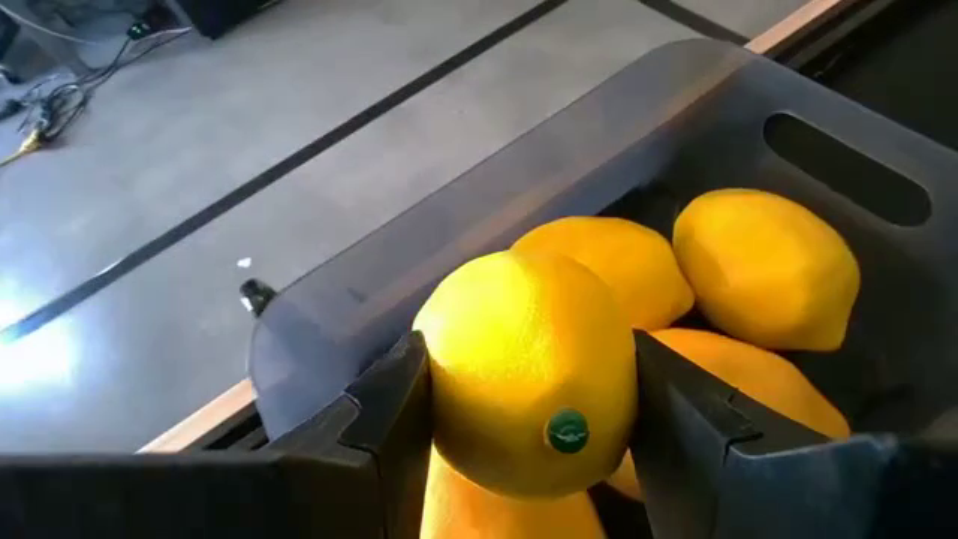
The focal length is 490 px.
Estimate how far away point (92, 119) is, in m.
2.021
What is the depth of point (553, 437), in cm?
8.1
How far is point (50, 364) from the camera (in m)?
1.398
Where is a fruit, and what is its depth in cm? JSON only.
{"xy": [767, 261], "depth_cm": 15.8}
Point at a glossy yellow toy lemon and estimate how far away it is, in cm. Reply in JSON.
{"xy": [609, 244], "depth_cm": 16.3}
